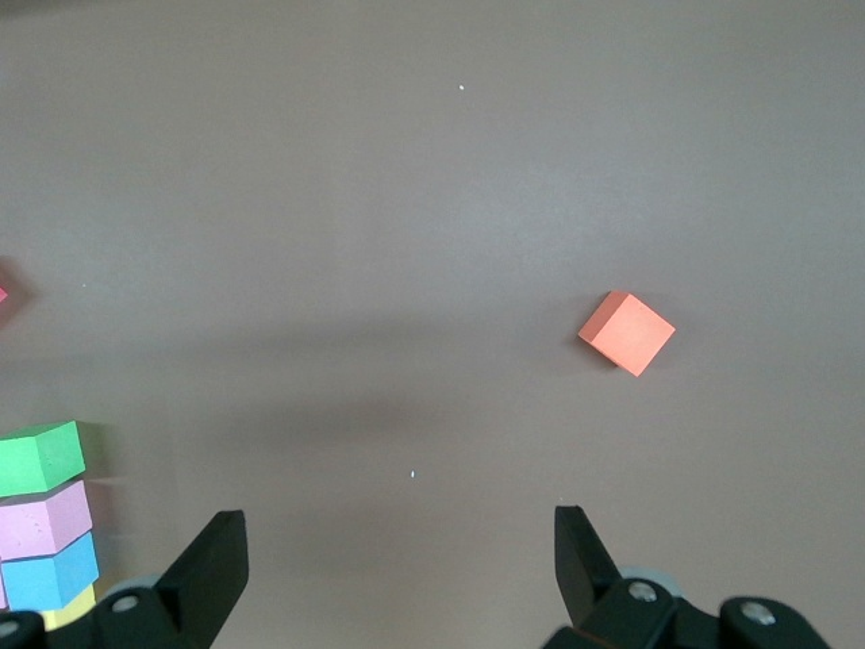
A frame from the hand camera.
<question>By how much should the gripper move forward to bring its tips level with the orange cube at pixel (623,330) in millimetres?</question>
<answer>360mm</answer>
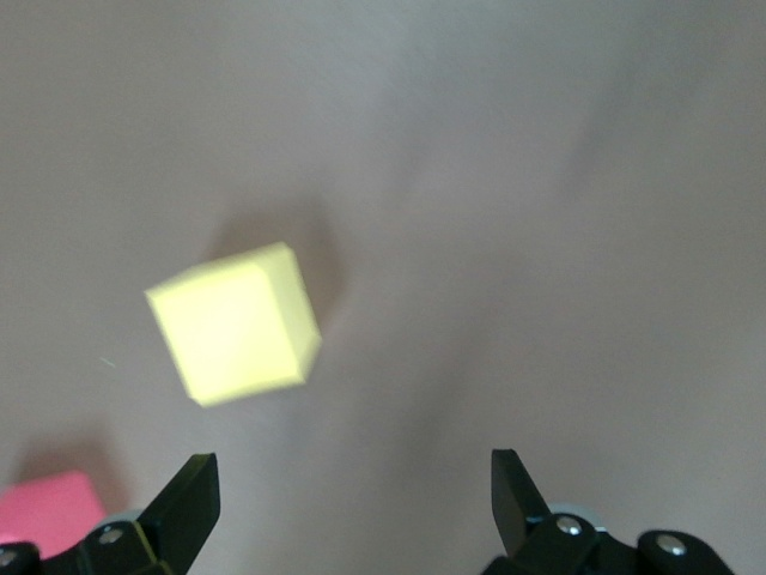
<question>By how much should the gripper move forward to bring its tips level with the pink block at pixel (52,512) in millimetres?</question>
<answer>146mm</answer>
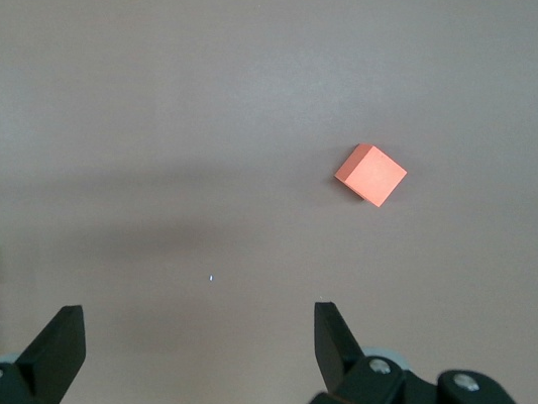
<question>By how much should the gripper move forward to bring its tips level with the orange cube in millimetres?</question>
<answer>365mm</answer>
